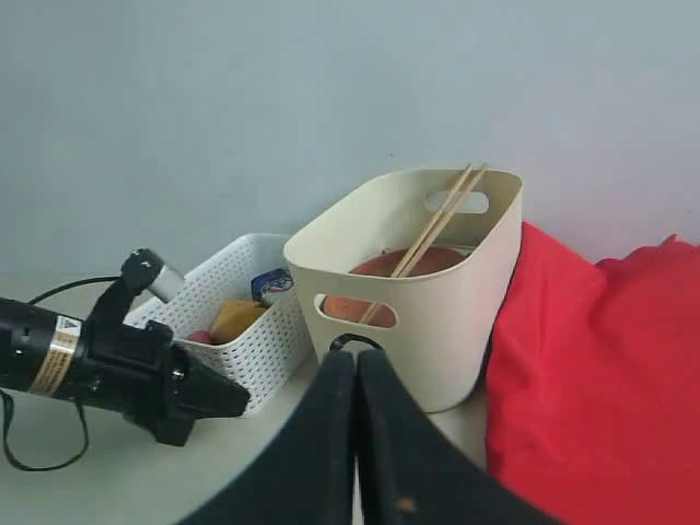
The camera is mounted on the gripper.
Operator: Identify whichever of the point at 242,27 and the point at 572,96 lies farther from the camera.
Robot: point at 242,27
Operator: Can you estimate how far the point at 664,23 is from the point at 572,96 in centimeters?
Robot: 9.8
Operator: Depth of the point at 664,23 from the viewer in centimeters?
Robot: 50.0
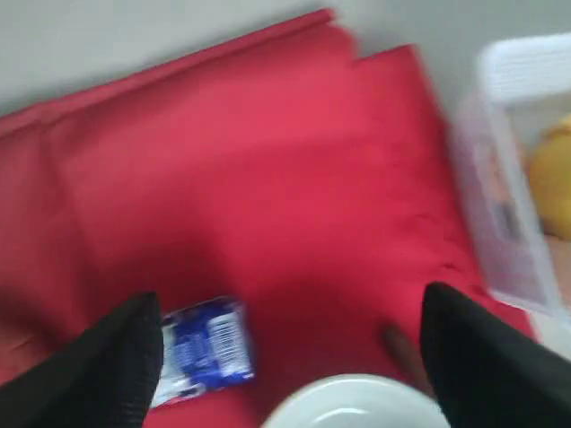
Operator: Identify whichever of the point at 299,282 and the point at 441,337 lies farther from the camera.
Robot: point at 299,282
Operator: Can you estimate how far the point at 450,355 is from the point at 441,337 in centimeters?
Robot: 1.6
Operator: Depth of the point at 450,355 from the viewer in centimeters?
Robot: 8.2
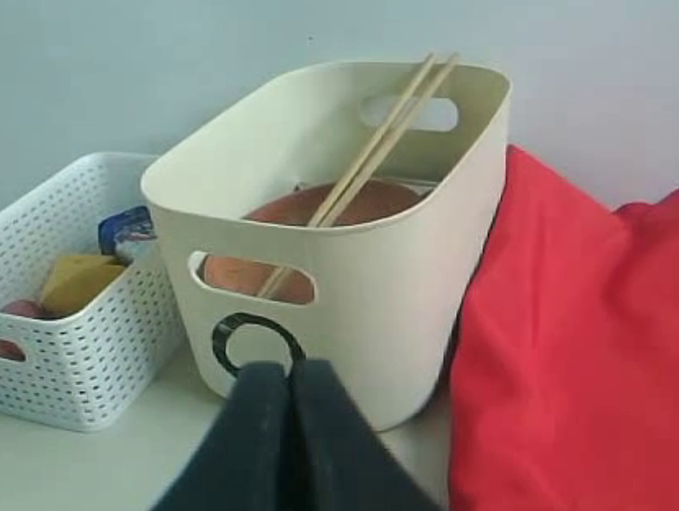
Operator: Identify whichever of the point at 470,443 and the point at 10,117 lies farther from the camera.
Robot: point at 10,117
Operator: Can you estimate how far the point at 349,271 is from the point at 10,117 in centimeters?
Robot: 47.3
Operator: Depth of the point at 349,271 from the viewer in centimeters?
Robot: 40.2
